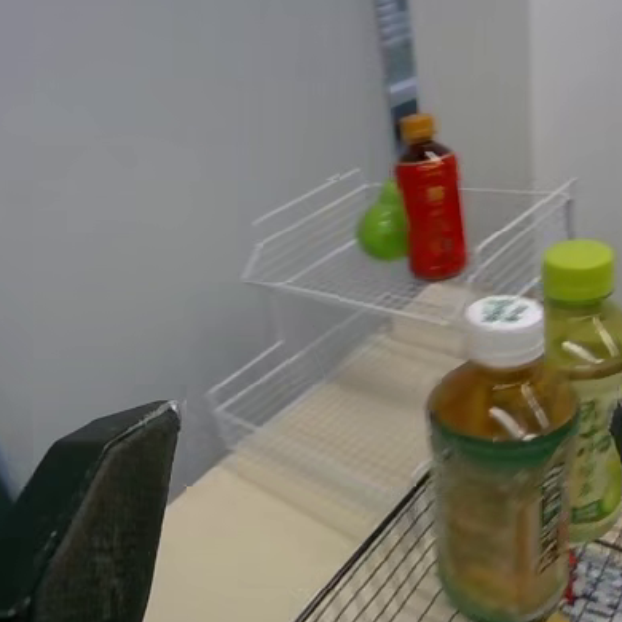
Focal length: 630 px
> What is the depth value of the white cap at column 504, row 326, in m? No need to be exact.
Estimated at 0.23 metres.
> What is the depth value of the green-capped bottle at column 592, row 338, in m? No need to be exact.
Estimated at 0.28 metres.
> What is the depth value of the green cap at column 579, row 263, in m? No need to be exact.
Estimated at 0.27 metres.
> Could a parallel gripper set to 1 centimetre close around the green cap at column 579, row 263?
no
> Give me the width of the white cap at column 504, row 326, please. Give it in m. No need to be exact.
Maybe 0.03 metres.
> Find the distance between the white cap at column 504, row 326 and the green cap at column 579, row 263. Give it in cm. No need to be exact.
~6 centimetres
